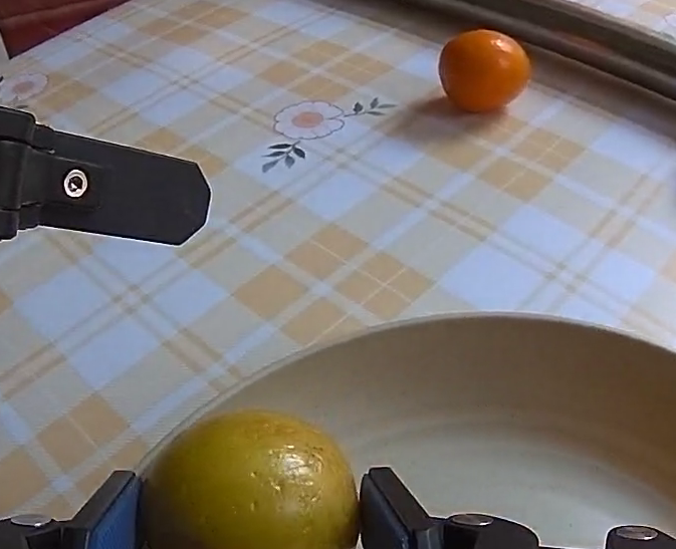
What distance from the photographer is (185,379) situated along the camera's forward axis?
0.748ft

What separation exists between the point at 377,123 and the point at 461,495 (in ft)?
0.60

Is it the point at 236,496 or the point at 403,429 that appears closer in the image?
the point at 236,496

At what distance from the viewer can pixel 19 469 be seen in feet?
0.67

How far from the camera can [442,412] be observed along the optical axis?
20.1 centimetres

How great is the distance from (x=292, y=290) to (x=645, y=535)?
0.572 feet

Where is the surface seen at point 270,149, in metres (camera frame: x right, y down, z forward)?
(-0.028, -0.053, 0.315)

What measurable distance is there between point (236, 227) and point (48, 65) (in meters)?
0.20

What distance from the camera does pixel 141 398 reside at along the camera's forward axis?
223 millimetres

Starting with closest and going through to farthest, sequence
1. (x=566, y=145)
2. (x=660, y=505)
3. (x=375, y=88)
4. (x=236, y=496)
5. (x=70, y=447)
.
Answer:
(x=236, y=496) < (x=660, y=505) < (x=70, y=447) < (x=566, y=145) < (x=375, y=88)

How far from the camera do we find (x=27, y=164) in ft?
0.34

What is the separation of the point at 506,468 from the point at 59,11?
93.3cm

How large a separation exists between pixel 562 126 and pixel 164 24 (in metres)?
0.24

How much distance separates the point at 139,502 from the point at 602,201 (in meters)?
0.21

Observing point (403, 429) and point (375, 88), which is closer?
point (403, 429)

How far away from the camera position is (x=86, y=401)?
8.80 inches

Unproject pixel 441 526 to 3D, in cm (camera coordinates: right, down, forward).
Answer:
(1.6, 3.7, 10.6)

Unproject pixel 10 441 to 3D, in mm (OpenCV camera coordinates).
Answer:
(-100, 51, 213)

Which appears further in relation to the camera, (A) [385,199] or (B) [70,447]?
(A) [385,199]

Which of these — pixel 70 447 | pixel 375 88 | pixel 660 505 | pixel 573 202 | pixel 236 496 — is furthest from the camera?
pixel 375 88

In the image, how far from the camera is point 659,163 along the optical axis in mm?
294

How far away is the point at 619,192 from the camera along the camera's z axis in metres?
0.28

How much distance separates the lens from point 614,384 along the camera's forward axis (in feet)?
0.63
